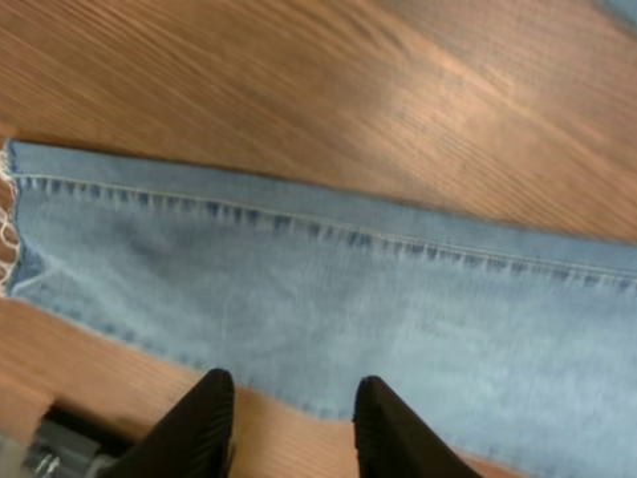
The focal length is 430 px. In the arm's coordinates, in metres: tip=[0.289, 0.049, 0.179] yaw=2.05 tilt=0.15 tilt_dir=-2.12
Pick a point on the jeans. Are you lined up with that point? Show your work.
Jeans: at (539, 336)
Going straight down, the gripper lands at: (319, 198)
Error right in the picture ≈ 0.152 m
Error up in the picture ≈ -0.093 m
Picture right, in the arm's axes = (cos(yaw), sin(yaw)) = (cos(2.05), sin(2.05)) = (-0.461, 0.887)
Picture up, in the arm's axes = (-sin(yaw), cos(yaw)) = (-0.887, -0.461)
Move = error right * picture right + error up * picture up = 0.152 * (-0.461, 0.887) + (-0.093) * (-0.887, -0.461) = (0.012, 0.178) m
Goal = tip + move = (0.289, 0.049) + (0.012, 0.178) = (0.301, 0.227) m
Length of the move = sqrt(0.012^2 + 0.178^2) = 0.178 m
Lined up (within 0.02 m)? 0.178 >= 0.02, so no
